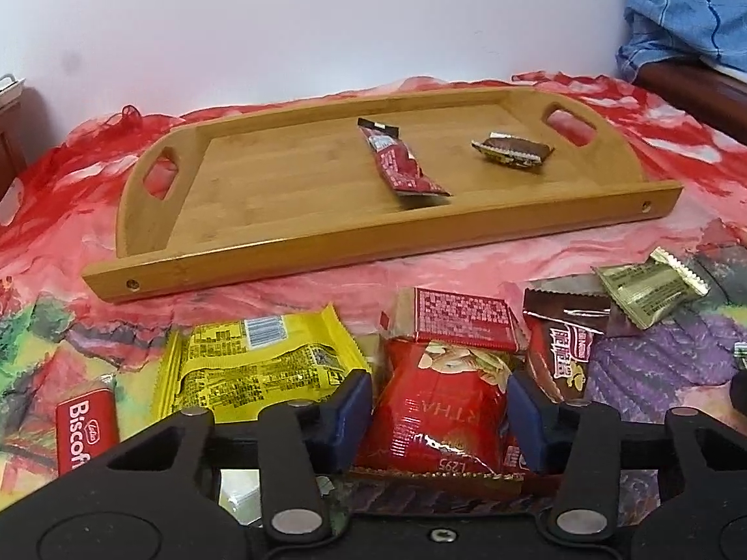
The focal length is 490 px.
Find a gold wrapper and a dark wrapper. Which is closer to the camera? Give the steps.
Gold wrapper: pixel (648, 286), depth ≈ 23.1 cm
Dark wrapper: pixel (514, 153), depth ≈ 34.9 cm
Depths: 23.1 < 34.9
Answer: gold wrapper
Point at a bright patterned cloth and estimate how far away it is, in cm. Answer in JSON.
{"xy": [674, 218], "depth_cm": 31.0}
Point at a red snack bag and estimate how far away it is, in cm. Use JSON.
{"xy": [439, 407], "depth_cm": 13.7}
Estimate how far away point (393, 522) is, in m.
0.06
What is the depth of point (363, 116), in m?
0.46
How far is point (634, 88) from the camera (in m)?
0.66
